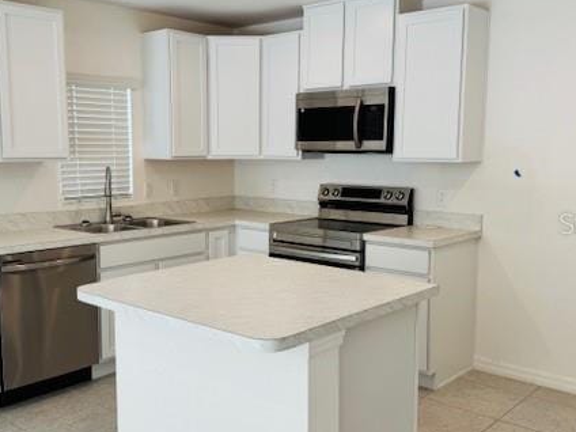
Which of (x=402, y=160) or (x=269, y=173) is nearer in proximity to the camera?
(x=402, y=160)

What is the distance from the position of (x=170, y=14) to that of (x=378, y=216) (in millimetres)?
2187

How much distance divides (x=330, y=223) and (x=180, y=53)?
166 cm

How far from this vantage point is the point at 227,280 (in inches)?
99.5

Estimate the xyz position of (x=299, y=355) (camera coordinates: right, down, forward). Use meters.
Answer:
(0.03, 0.43, 1.88)

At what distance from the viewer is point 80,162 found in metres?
4.24

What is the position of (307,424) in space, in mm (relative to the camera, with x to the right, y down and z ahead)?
(60, 644, 1889)

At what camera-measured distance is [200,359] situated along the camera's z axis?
2171 mm

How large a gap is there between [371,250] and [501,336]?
3.41 ft

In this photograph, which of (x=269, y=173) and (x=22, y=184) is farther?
(x=269, y=173)

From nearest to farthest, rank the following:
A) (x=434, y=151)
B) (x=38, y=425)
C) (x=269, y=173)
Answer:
(x=38, y=425), (x=434, y=151), (x=269, y=173)

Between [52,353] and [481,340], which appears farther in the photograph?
[481,340]

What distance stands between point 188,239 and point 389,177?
150cm

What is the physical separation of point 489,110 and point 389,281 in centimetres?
191

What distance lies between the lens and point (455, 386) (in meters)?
3.85

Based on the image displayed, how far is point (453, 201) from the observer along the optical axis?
4.15m

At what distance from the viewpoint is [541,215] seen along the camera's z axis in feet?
12.5

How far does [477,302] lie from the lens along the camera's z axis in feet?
13.5

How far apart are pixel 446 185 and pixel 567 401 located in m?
1.50

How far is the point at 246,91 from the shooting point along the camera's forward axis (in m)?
4.67

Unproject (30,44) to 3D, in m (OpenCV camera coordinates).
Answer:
(-1.51, -1.01, 3.53)

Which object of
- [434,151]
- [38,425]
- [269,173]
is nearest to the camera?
[38,425]

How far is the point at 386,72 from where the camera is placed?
3978mm
